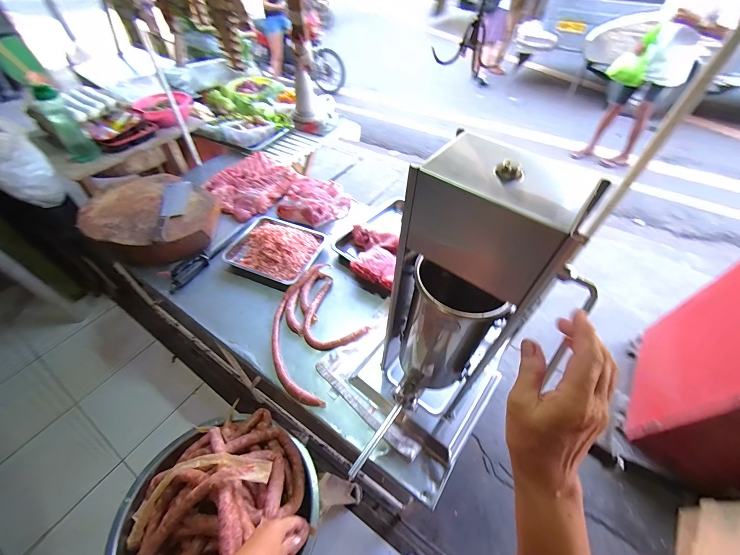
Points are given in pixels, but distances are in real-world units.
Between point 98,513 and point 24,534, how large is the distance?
0.21 meters

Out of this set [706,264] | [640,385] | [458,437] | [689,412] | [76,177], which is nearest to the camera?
[458,437]

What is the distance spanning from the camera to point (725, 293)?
1.10 metres

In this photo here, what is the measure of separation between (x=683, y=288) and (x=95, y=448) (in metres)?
2.91

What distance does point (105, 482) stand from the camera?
1.20m

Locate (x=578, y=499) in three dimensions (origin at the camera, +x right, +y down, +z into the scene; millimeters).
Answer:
(183, 195, 273)

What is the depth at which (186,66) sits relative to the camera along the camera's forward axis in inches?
67.48

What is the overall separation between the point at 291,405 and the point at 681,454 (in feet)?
5.35

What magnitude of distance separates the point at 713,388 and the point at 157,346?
2.20 metres

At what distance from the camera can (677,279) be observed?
1766 mm

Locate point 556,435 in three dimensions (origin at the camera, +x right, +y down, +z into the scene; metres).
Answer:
(0.153, 0.130, 0.256)

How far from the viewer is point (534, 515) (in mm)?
274

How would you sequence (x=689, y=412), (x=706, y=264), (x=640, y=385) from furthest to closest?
(x=706, y=264)
(x=640, y=385)
(x=689, y=412)

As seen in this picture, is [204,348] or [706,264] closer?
[204,348]

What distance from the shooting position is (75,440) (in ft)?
3.98

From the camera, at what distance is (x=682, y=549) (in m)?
1.01

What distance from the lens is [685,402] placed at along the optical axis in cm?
104.4

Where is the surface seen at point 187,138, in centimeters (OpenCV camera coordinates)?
(-81.1, -61.7, 138.2)

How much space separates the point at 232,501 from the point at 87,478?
100.5cm

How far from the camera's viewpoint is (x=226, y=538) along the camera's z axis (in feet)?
1.95

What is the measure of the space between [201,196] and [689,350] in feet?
6.03

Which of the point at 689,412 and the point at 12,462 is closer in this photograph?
the point at 689,412

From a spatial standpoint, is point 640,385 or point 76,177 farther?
point 640,385
